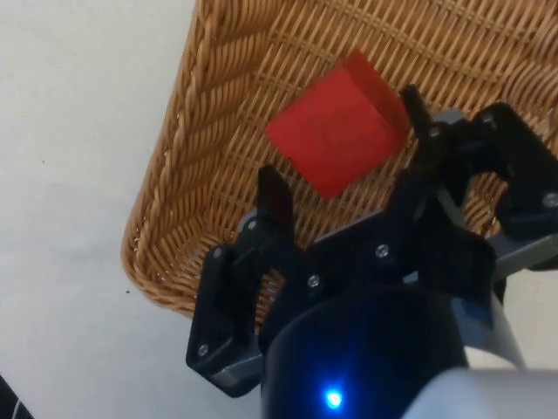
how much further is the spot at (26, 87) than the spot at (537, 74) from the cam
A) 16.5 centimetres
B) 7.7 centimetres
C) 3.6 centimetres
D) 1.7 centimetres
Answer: B
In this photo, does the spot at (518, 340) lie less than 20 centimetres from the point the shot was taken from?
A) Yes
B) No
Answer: B
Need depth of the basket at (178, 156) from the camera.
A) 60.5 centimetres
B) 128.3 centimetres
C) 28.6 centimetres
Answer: C
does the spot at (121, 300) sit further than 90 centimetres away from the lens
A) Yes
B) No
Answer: B
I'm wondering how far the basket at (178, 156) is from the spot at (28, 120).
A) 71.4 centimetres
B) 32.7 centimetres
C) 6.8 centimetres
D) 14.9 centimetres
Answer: D
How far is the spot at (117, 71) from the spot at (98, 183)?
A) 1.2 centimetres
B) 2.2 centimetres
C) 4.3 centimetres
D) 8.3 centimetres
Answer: D
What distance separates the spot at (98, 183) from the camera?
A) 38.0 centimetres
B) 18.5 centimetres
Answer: A
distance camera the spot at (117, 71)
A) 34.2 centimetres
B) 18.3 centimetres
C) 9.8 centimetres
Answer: A
